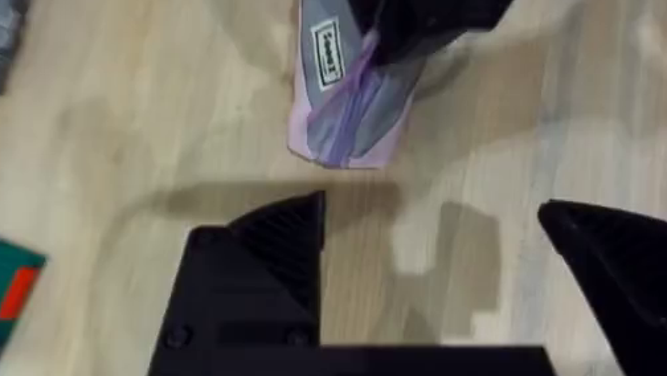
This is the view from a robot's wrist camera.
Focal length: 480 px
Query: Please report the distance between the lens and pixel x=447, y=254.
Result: around 335 mm
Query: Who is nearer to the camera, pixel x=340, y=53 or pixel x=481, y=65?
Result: pixel x=340, y=53
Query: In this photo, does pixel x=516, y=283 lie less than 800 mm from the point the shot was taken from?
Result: yep
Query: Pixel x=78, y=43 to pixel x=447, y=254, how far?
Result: around 295 mm
